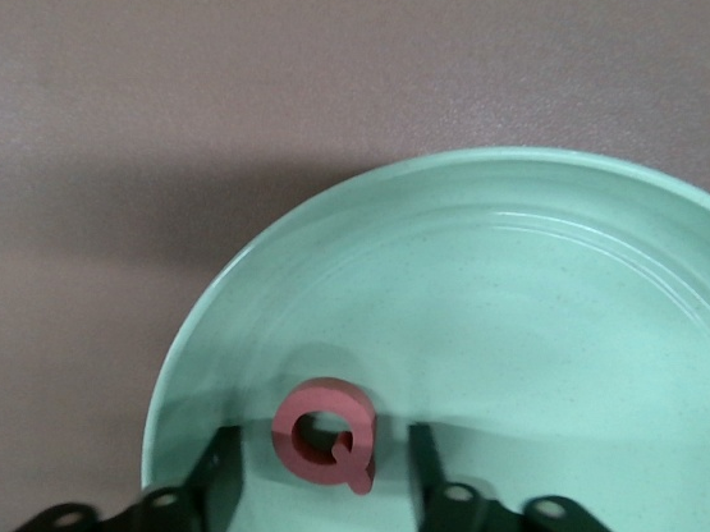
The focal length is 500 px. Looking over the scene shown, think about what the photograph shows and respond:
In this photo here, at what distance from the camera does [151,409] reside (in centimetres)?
13.9

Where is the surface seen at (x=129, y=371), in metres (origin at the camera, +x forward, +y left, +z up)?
(0.162, 0.074, -0.035)

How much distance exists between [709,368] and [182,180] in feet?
0.530

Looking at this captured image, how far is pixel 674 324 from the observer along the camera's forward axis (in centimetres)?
13.6

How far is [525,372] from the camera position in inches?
5.70

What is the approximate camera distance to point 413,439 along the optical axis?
0.144m

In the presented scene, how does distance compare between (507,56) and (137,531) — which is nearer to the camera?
(137,531)

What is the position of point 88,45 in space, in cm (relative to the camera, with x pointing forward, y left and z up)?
(14.6, 7.9, 6.6)

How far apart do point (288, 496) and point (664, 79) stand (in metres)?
0.166

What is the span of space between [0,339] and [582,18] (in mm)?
205

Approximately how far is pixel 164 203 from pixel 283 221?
4.9 cm

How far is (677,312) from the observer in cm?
13.5

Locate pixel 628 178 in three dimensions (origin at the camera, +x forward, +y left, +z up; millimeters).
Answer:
(116, -65, 21)

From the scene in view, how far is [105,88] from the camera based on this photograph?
14.8cm

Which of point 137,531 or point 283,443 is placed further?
point 283,443

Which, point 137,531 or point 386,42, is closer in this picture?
point 137,531

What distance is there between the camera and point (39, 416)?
0.169m

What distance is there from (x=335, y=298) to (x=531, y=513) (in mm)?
74

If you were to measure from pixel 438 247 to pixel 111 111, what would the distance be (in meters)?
0.106

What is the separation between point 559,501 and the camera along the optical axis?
10.5 centimetres

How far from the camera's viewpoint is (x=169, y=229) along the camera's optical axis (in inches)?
6.03
